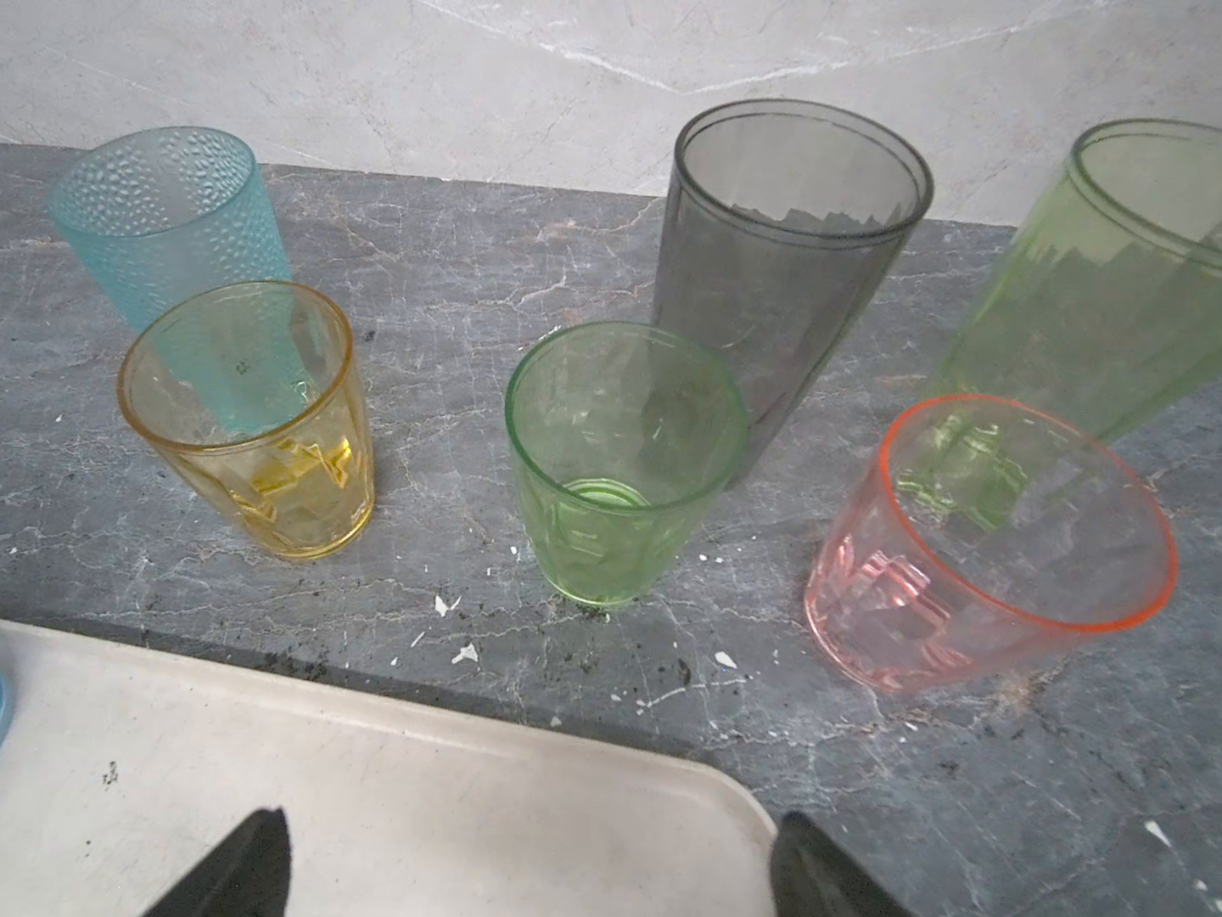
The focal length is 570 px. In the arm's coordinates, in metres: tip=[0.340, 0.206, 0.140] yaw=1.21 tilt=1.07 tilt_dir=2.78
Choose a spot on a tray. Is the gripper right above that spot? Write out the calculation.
Tray: at (527, 872)
Spot straight below the gripper: (524, 886)
Gap right in the image: about 0.001 m
Gap up in the image: about 0.005 m
Image right, in the arm's axes = (cos(yaw), sin(yaw)) = (cos(1.21), sin(1.21)) = (0.353, 0.936)
Image up, in the arm's axes = (-sin(yaw), cos(yaw)) = (-0.936, 0.353)
Move = gap right * image right + gap up * image up = 0.001 * (0.353, 0.936) + 0.005 * (-0.936, 0.353) = (-0.004, 0.003) m
New position = tip + move = (0.340, 0.206) + (-0.004, 0.003) = (0.336, 0.209) m
Distance to move = sqrt((-0.004)^2 + 0.003^2) = 0.005 m
Lined up (within 0.02 m)? 0.005 < 0.02, so yes
